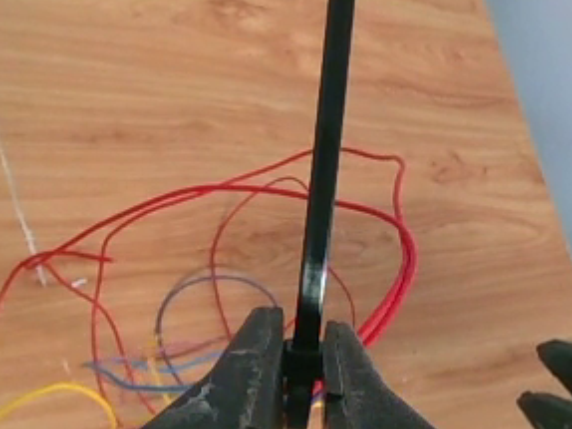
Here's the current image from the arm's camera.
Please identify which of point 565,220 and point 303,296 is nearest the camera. point 303,296
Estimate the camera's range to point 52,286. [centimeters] 41.7
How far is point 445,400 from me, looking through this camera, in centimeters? 57.7
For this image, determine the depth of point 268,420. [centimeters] 9.3
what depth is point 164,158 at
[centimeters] 49.5
